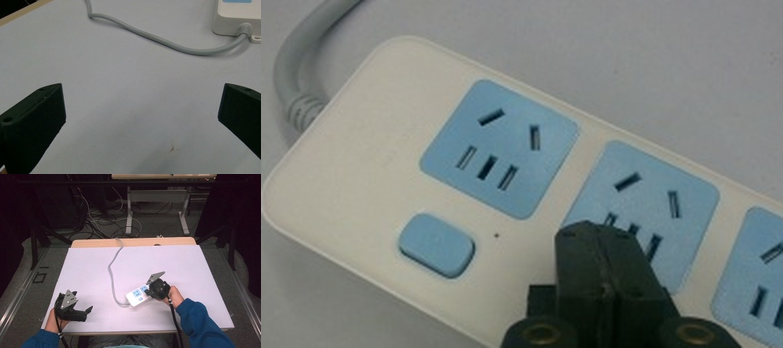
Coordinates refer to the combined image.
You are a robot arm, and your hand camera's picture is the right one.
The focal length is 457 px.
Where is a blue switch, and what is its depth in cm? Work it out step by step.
Pixel: (436, 244)
Opposite edges: (405, 229), (470, 262)
Span in pixels = sqrt((470 - 405)^2 + (262 - 229)^2) = 73 px
True span: about 1.9 cm
Distance = focal length * true span / span in pixels = 457 * 1.9 / 73 = 11.9 cm
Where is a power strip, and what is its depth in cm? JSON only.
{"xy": [369, 143], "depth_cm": 12.3}
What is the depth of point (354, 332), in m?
0.134
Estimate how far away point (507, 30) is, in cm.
17.4
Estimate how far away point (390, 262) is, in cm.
11.3
